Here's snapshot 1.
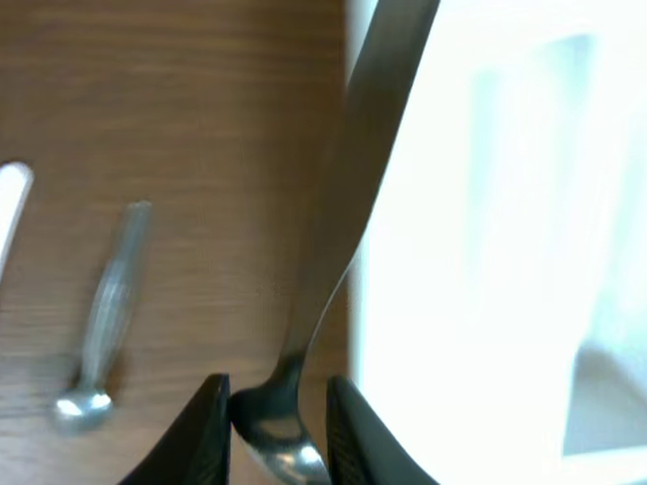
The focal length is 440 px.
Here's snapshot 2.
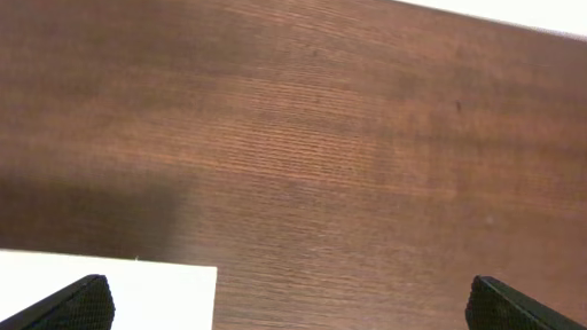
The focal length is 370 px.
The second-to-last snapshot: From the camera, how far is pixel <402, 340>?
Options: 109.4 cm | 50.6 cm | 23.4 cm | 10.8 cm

23.4 cm

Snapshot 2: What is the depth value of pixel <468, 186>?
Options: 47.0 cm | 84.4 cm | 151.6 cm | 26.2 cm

26.2 cm

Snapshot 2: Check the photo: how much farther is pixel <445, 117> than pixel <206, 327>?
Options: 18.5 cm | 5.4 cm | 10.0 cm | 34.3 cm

10.0 cm

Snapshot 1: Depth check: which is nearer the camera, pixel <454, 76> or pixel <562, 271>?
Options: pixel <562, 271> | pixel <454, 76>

pixel <454, 76>

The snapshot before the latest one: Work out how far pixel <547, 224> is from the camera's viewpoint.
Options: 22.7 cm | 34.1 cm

22.7 cm

